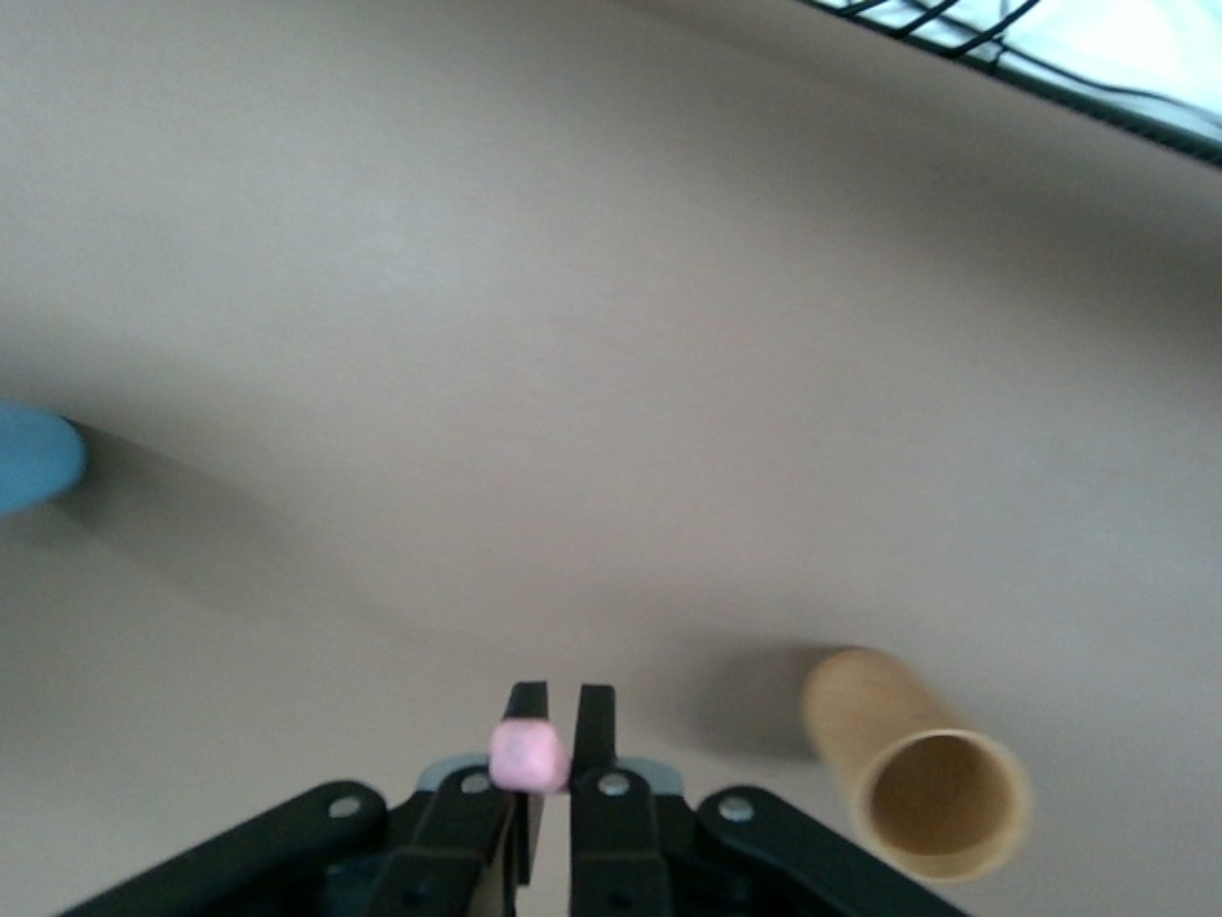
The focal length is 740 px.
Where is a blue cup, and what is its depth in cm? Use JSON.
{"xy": [29, 461], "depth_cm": 42.7}
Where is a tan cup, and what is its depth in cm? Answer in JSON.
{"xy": [921, 786], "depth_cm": 43.4}
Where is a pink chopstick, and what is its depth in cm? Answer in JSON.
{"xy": [529, 755], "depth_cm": 12.5}
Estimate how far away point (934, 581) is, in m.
0.475
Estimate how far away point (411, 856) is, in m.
0.095
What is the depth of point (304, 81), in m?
0.461
